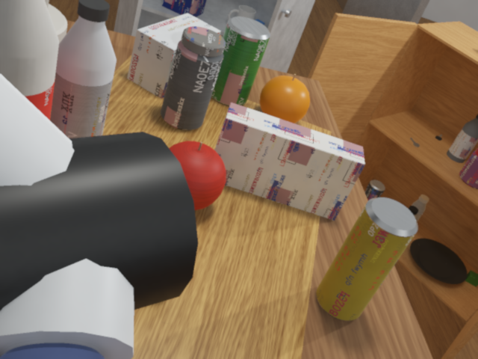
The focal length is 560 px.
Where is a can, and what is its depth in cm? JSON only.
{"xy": [240, 60], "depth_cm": 81.4}
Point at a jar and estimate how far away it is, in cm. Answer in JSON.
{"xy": [193, 78], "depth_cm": 71.9}
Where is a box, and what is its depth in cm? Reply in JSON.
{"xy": [287, 161], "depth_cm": 67.4}
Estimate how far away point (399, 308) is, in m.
0.628
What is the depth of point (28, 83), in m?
0.461
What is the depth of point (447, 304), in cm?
166.7
